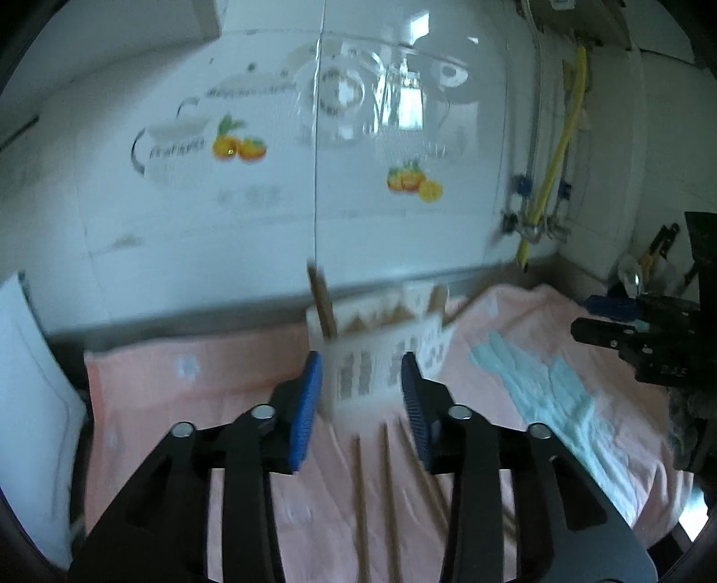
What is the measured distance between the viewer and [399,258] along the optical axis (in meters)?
0.429

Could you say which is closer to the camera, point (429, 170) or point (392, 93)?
point (392, 93)

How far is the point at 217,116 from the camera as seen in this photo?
23.6 cm

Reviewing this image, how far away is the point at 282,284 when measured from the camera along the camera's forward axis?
37.4 centimetres

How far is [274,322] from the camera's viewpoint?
0.366 metres

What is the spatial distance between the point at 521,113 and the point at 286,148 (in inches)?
17.04

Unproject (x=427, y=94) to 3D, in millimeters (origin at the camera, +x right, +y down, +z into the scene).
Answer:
(94, -278, 311)

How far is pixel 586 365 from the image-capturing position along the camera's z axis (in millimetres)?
399

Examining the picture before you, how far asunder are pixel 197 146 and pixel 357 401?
0.362m

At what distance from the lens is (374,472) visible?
0.268m

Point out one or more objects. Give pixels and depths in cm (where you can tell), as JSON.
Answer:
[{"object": "white board", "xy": [32, 381]}, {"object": "wooden-handled utensil", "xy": [321, 305], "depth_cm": 21.6}, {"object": "white slotted utensil holder", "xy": [381, 354], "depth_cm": 29.7}]

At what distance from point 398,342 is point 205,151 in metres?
0.312

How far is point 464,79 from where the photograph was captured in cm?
31.3

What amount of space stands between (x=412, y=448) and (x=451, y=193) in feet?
1.231

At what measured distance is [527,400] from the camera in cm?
35.5

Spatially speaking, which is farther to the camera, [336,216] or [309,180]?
[336,216]

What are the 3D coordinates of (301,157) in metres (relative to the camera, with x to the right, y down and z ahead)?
(-0.073, -0.161, 0.301)

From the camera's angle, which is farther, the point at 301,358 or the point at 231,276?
the point at 301,358
